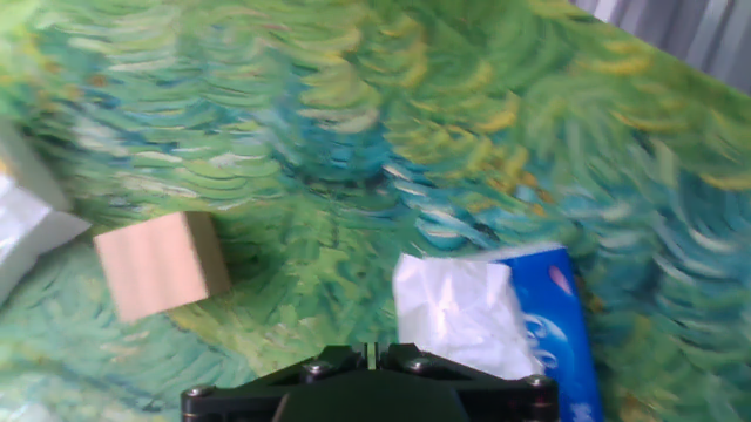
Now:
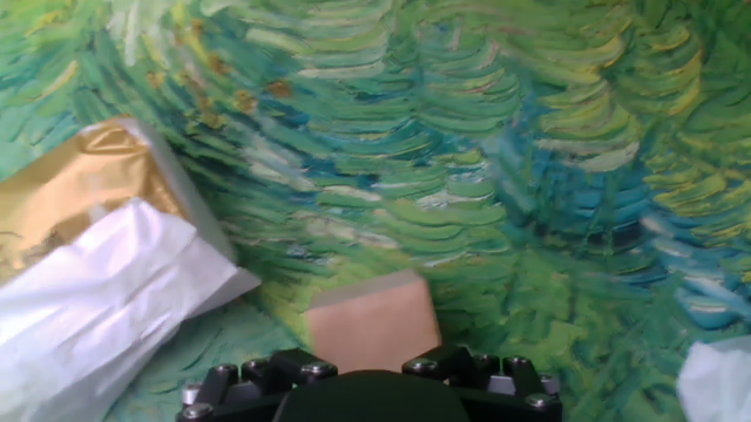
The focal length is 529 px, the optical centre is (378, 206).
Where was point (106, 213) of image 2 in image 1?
out of view
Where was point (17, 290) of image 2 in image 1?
out of view
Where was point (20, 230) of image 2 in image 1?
out of view
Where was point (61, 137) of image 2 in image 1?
out of view
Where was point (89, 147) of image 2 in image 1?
out of view
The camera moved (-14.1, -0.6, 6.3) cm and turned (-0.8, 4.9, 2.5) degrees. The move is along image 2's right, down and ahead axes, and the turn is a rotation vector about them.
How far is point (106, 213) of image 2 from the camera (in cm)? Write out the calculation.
Same point in image 1: out of view, so can't triangulate
Depth by eye ≈ 23.8 cm
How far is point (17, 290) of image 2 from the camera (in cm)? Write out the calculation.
Same point in image 1: out of view, so can't triangulate
Depth by eye ≈ 23.5 cm
